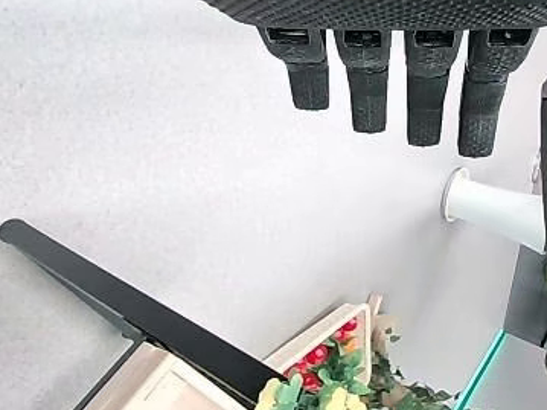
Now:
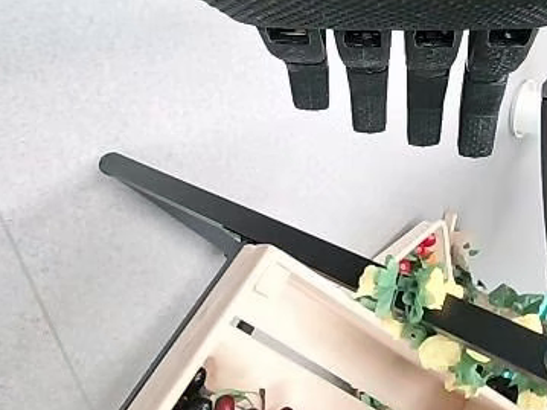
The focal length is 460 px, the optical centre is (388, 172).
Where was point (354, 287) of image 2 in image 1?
[253, 401]
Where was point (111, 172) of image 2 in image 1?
[11, 240]
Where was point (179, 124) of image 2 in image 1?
[97, 193]
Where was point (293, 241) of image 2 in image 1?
[195, 343]
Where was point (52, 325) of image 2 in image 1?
out of view
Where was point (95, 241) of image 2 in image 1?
out of view
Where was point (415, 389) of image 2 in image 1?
out of view
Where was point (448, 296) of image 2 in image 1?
out of view
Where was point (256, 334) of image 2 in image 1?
out of view
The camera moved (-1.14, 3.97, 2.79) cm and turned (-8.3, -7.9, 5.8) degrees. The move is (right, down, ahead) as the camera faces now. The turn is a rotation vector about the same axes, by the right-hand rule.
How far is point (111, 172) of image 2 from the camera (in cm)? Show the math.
Same point in image 1: (11, 240)
Lens distortion: small
Corrected for the turn = (11, 240) rotated by (8.3, 7.9, -5.8) degrees = (116, 200)
Shift in y = 200 - 172 = 28 px
Pixels from centre = 200 - 172 = 28 px
Depth = (focal length * move down - pixels from centre * move ahead) / shift = (460 * 3.97 - 28 * 2.79) / 28 = (1826.2 - 78.12) / 28 = 1748.08 / 28 = 62.4 cm
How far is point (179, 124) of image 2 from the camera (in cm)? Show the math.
Same point in image 1: (97, 193)
Lens distortion: small
Corrected for the turn = (97, 193) rotated by (8.3, 7.9, -5.8) degrees = (179, 151)
Shift in y = 151 - 124 = 27 px
Pixels from centre = 151 - 172 = -21 px
Depth = (focal length * move down - pixels from centre * move ahead) / shift = (460 * 3.97 - (-21) * 2.79) / 27 = (1826.2 - (-58.59)) / 27 = 1884.79 / 27 = 69.8 cm
